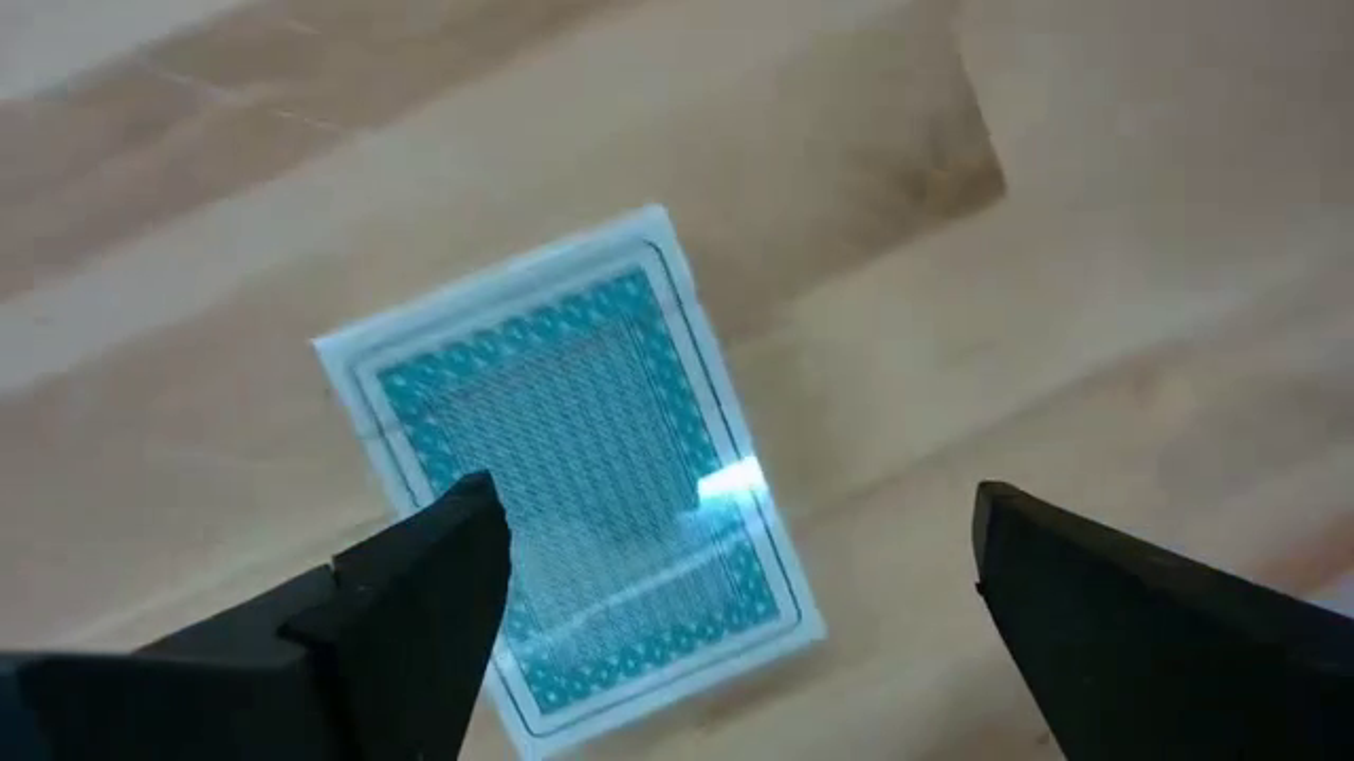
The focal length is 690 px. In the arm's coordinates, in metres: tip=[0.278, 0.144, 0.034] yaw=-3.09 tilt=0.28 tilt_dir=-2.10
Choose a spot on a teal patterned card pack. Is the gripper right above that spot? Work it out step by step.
Teal patterned card pack: at (542, 379)
Where the gripper would land: (710, 464)
Gap right in the picture: about -0.033 m
Gap up in the picture: about 0.018 m
Picture right, in the arm's axes = (cos(yaw), sin(yaw)) = (cos(-3.09), sin(-3.09)) = (-0.999, -0.052)
Picture up, in the arm's axes = (-sin(yaw), cos(yaw)) = (0.052, -0.999)
Move = gap right * picture right + gap up * picture up = -0.033 * (-0.999, -0.052) + 0.018 * (0.052, -0.999) = (0.034, -0.016) m
Goal = tip + move = (0.278, 0.144) + (0.034, -0.016) = (0.312, 0.128) m
Distance to move = sqrt(0.034^2 + (-0.016)^2) = 0.038 m
Lined up (within 0.02 m)? 0.038 >= 0.02, so no
